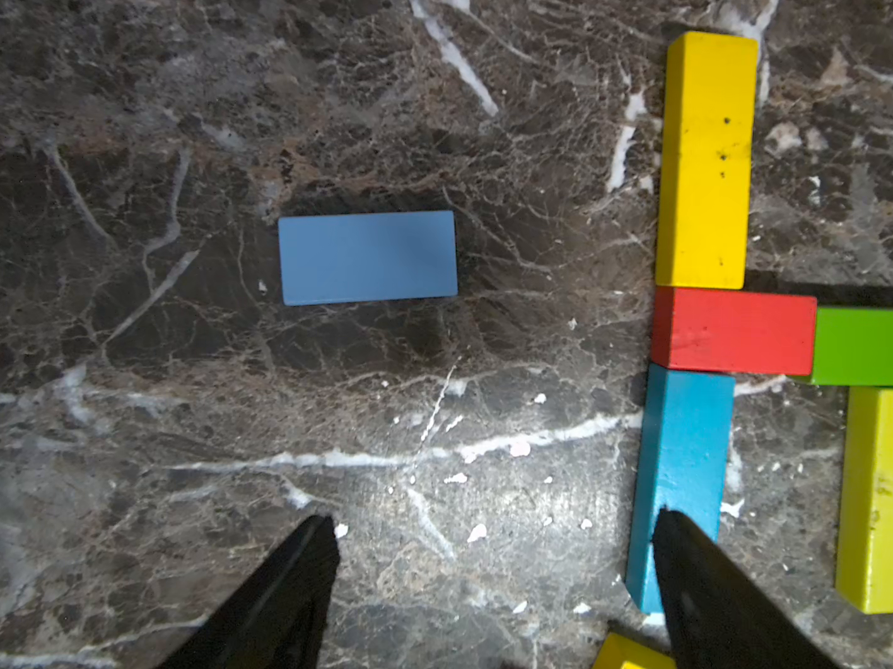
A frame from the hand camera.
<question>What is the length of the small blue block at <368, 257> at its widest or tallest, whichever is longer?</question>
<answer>Roughly 0.06 m</answer>
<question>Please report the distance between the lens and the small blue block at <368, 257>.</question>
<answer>Roughly 0.15 m</answer>
